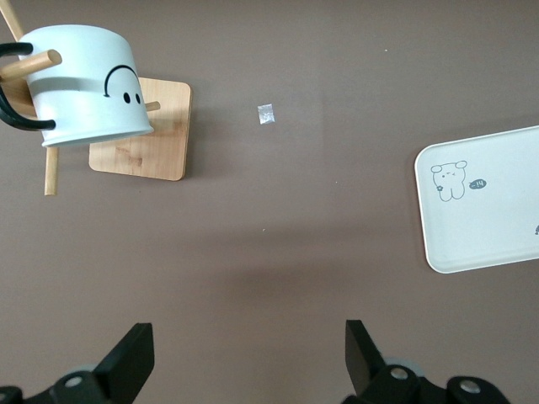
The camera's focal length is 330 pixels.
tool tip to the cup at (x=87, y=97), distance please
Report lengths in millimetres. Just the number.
212
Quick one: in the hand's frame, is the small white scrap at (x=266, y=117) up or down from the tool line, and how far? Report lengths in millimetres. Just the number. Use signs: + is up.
174
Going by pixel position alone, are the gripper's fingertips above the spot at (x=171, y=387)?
yes
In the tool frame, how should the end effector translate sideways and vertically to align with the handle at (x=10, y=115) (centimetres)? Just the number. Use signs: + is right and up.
[-16.8, 11.8]
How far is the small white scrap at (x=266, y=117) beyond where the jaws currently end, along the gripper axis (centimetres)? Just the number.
38.7
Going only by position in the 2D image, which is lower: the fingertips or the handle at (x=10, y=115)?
the fingertips
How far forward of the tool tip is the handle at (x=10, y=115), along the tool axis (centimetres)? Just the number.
6.7
